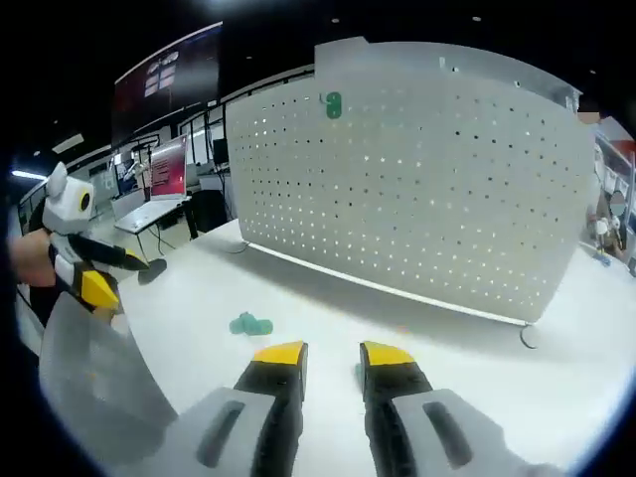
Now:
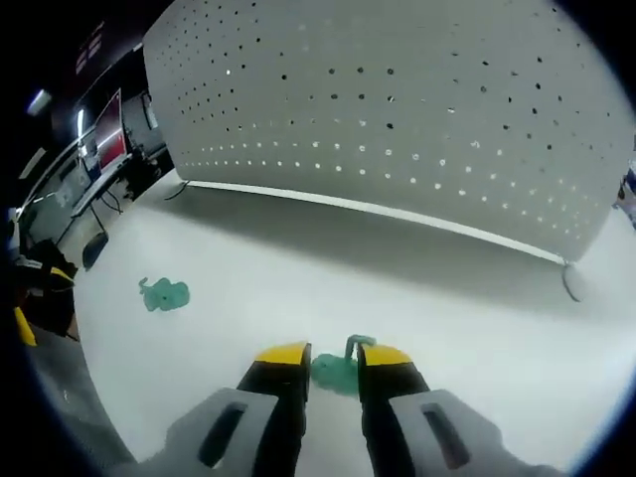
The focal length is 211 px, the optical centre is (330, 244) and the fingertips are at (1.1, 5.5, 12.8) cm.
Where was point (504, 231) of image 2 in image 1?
[477, 304]
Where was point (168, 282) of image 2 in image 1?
[253, 317]
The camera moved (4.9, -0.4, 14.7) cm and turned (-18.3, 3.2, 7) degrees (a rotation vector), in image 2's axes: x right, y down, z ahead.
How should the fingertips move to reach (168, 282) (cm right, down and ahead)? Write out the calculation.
In image 1: (253, 317)
Lens distortion: too large to triangulate
Depth ≈ 17.5 cm
Right of the camera ≈ -17.6 cm
Down from the camera ≈ 4.2 cm
Offset = (right, down, depth) - fingertips = (-17.6, 4.2, 17.5) - (1.1, 5.5, 12.8) = (-18.7, -1.3, 4.7) cm
Between the fingers? no
